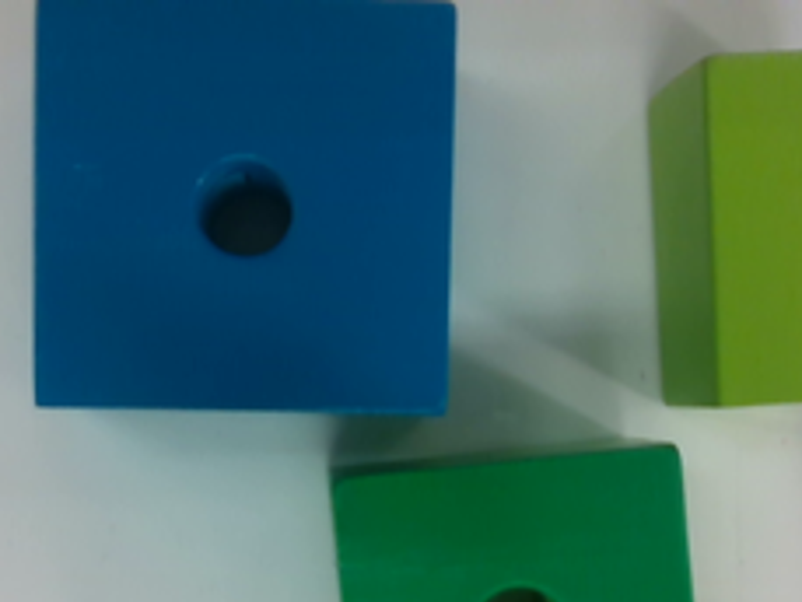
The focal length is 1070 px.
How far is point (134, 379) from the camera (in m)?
0.181
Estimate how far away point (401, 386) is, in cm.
18.2
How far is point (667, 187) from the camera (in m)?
0.201
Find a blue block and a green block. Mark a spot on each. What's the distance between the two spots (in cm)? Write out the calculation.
Blue block: at (208, 127), depth: about 18.0 cm
Green block: at (761, 162), depth: about 18.3 cm
Offset across the image: about 9.3 cm
Depth offset = 18.3 - 18.0 = 0.3 cm
Straight-line distance = sqrt(offset across the image^2 + depth offset^2) = sqrt(9.3^2 + 0.3^2) = 9.3 cm
